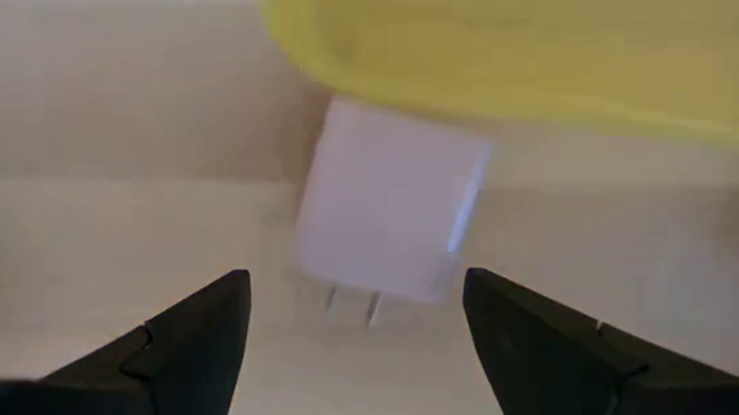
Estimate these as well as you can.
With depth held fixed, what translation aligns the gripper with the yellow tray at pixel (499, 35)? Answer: 3.7 centimetres to the right, 6.1 centimetres up
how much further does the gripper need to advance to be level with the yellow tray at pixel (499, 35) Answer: ~3.3 centimetres
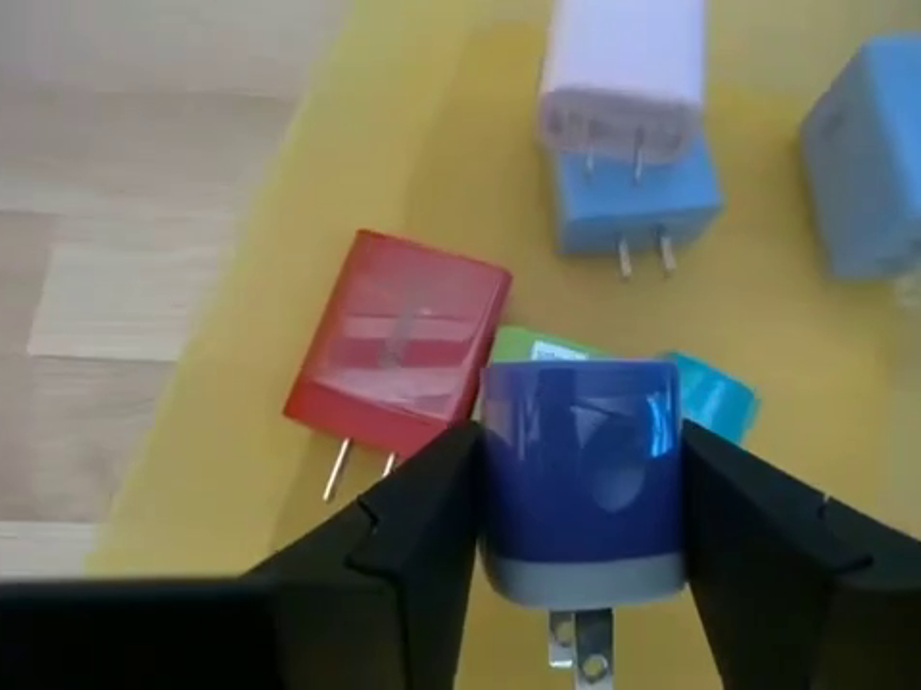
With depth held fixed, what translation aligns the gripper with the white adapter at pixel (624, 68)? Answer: 1.4 centimetres to the right, 6.6 centimetres up
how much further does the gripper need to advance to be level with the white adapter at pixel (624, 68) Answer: ~7.0 centimetres
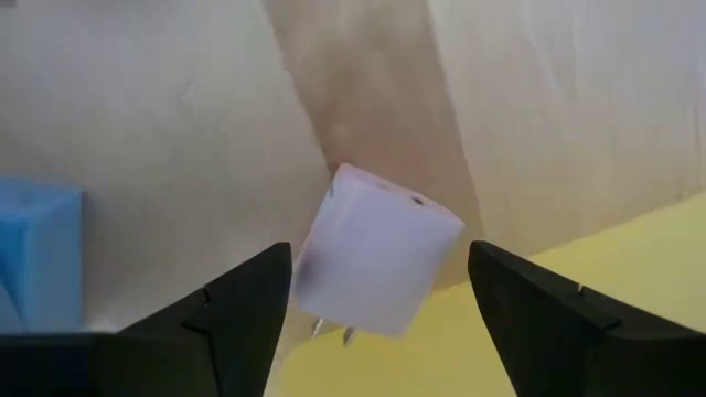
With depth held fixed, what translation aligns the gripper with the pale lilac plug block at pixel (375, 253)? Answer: 0.4 centimetres to the left, 0.6 centimetres up
